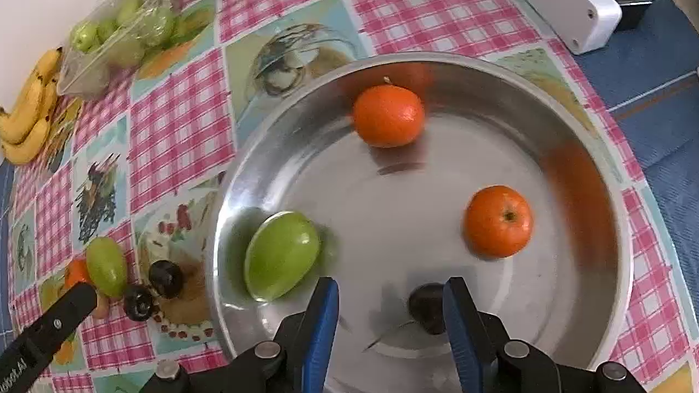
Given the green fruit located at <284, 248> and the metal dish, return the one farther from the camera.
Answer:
The metal dish
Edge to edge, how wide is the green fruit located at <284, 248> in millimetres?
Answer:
35mm
